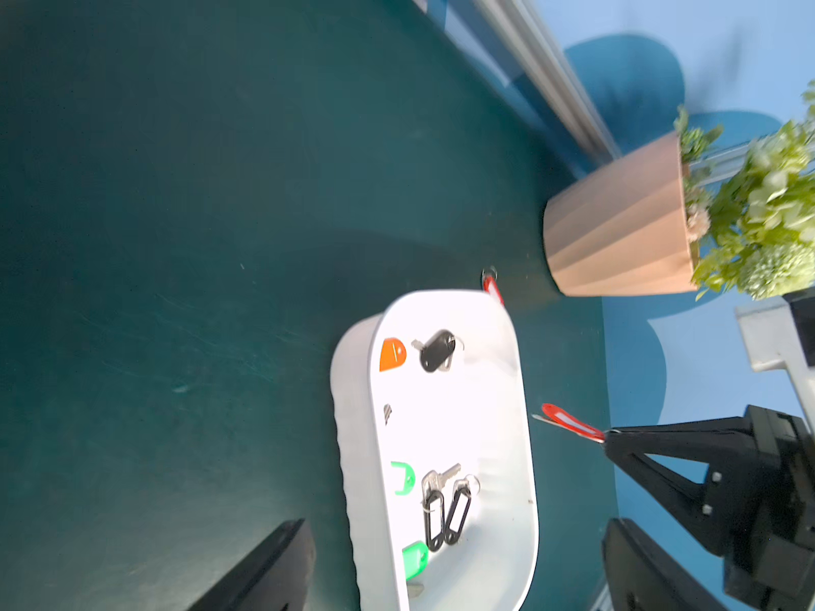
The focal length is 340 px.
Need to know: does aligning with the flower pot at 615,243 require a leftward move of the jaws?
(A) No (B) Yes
A
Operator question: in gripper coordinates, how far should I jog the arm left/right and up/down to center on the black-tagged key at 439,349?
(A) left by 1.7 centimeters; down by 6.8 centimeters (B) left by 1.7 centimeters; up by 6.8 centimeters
A
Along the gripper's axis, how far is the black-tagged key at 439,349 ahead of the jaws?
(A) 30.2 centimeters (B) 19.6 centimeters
B
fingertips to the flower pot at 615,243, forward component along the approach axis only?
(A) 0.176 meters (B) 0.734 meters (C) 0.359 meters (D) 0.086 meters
C
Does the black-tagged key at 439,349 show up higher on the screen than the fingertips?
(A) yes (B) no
A
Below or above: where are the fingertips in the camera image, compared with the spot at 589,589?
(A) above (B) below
A
